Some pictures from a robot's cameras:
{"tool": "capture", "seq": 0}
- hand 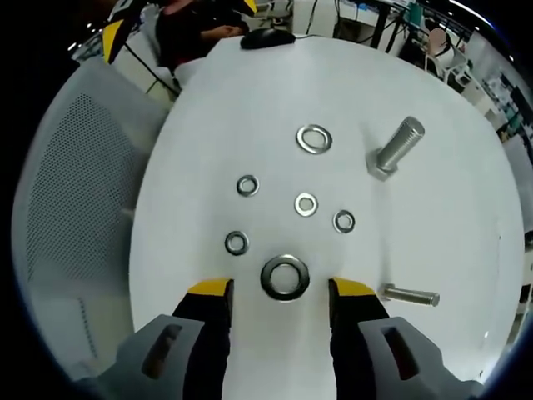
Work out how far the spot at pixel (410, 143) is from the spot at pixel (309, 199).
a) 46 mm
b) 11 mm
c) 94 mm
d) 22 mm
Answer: c
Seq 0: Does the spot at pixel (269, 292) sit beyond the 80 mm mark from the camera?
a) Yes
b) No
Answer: a
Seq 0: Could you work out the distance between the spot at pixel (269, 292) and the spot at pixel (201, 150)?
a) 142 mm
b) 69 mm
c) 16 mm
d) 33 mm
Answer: a
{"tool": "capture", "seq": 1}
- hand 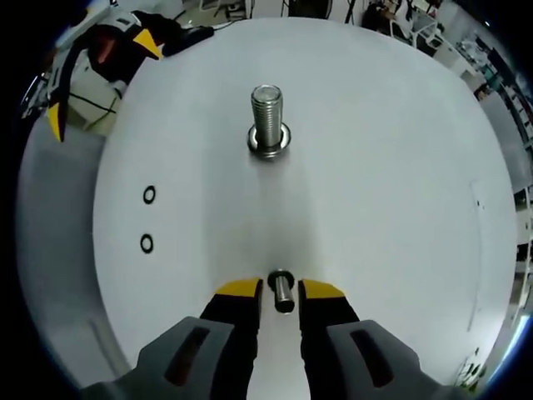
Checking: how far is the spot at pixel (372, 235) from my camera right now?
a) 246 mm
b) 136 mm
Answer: b
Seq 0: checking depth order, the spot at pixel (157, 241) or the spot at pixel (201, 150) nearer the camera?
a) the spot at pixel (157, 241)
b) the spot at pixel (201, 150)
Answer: a
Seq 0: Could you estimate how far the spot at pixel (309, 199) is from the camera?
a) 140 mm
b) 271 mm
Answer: a
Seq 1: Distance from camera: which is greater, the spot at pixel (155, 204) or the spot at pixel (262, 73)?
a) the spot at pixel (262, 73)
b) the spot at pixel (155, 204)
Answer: a
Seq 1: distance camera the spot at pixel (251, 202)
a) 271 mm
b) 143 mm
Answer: b
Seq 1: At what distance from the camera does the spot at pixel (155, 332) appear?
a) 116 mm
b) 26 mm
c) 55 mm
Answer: a
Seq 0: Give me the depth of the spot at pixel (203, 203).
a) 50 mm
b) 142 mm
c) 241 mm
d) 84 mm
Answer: b
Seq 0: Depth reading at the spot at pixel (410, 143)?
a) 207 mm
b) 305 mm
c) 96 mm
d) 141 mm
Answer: c
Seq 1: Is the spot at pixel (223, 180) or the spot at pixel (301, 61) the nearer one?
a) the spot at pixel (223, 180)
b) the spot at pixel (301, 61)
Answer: a
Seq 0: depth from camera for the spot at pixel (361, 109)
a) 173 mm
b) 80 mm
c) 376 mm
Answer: a
